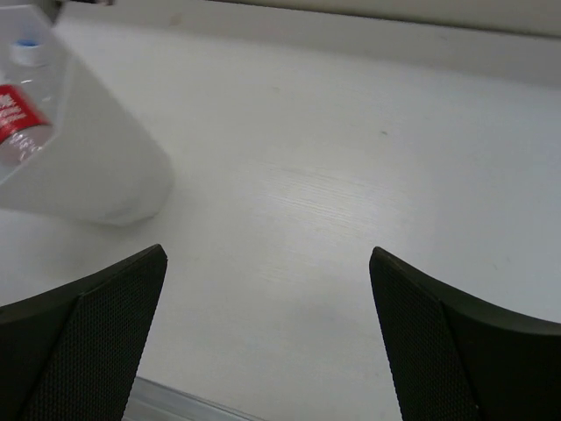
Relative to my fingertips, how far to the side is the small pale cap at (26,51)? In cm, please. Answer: Left 30 centimetres
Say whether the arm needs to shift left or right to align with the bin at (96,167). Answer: Left
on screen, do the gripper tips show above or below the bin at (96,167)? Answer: Below
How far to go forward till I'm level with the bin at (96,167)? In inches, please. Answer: 8 inches
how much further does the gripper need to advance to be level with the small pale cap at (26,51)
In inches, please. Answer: 13 inches
